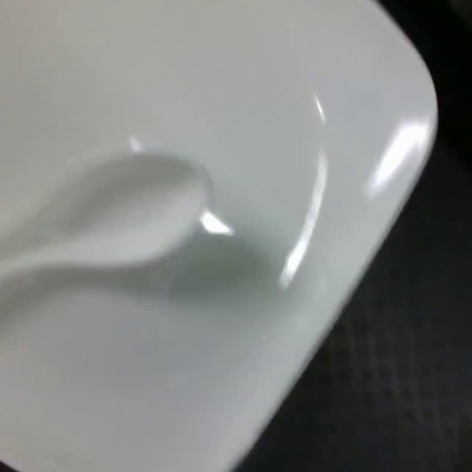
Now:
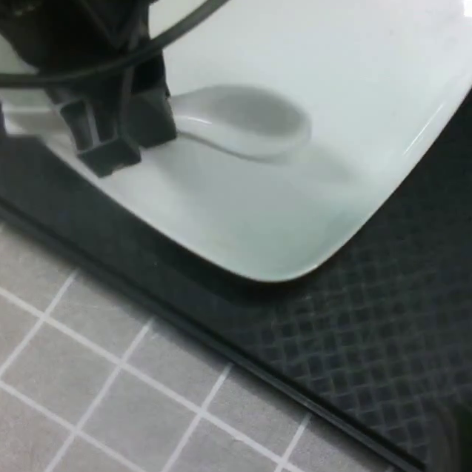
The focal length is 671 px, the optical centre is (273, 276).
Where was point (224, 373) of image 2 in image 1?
out of view
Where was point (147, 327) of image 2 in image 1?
out of view
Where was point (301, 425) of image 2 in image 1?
out of view
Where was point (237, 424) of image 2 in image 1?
out of view
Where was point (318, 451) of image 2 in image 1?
out of view
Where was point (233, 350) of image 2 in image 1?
out of view
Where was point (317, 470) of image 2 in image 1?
out of view
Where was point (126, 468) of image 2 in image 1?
out of view
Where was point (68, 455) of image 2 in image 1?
out of view
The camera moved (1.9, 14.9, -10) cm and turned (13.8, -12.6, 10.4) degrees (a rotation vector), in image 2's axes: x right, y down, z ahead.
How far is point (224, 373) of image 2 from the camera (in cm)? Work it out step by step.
Match in image 1: out of view, so can't triangulate
Depth ≈ 34.8 cm
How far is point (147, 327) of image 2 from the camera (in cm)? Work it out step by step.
Match in image 1: out of view, so can't triangulate
Depth ≈ 35.3 cm
